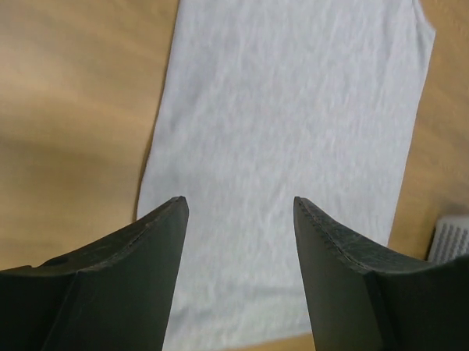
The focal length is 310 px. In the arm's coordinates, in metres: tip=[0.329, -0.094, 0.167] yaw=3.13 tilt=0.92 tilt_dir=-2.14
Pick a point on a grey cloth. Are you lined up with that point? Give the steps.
Grey cloth: pixel (295, 79)
Going straight down, the gripper lands at: (149, 167)
Error right in the image ≈ 0.170 m
Error up in the image ≈ 0.088 m
Image right, in the arm's axes = (cos(yaw), sin(yaw)) = (cos(3.13), sin(3.13)) = (-1.000, 0.012)
Image up, in the arm's axes = (-sin(yaw), cos(yaw)) = (-0.012, -1.000)
Move = error right · image right + error up · image up = 0.170 · (-1.000, 0.012) + 0.088 · (-0.012, -1.000) = (-0.171, -0.086) m
Target = tip + move = (0.329, -0.094) + (-0.171, -0.086) = (0.158, -0.180) m
Distance to move = √((-0.171)² + (-0.086)²) = 0.191 m
Lined up (within 0.02 m)? 0.191 ≥ 0.02, so no
